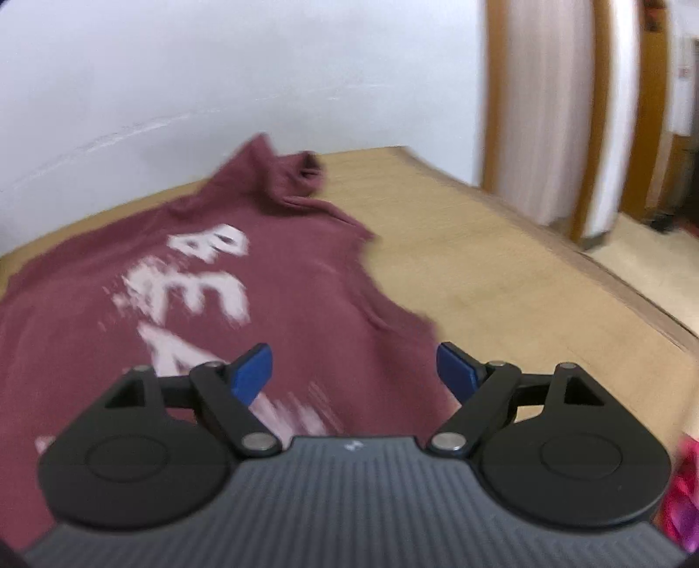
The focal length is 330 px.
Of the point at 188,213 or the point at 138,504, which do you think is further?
the point at 188,213

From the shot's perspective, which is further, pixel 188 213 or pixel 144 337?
pixel 188 213

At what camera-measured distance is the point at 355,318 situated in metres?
0.249

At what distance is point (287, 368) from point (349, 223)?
195 millimetres

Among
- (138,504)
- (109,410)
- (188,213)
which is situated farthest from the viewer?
(188,213)

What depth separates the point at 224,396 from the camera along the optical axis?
0.077 meters

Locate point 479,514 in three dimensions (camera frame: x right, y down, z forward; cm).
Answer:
(2.0, 3.4, 4.2)

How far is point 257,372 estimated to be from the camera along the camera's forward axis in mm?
115

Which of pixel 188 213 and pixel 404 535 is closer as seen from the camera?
pixel 404 535

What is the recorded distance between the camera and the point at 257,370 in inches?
4.58

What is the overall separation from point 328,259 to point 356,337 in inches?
3.97

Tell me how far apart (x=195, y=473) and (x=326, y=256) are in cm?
27.1

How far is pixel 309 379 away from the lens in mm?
212

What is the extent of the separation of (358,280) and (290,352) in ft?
0.301

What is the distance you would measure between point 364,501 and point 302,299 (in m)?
0.227

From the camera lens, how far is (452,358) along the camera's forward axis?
11.5cm

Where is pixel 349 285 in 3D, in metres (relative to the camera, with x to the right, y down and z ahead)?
(-0.006, -0.014, 0.278)

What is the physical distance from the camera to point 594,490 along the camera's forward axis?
41mm

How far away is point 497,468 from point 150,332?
0.922 feet

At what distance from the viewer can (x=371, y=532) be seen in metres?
0.041

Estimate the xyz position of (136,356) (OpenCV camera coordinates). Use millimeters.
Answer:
(-182, 45, 222)

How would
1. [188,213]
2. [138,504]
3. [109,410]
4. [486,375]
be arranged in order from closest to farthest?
[138,504] < [109,410] < [486,375] < [188,213]

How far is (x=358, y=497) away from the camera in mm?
47
